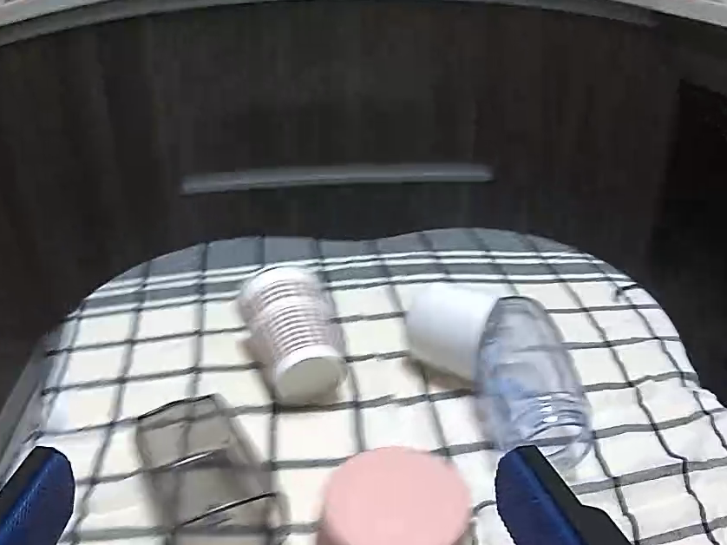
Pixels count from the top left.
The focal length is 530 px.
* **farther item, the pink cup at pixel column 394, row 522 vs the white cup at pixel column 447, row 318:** the white cup
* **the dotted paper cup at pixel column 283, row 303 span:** 108 mm
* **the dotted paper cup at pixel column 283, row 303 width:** 65 mm
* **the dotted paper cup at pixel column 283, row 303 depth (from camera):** 399 mm
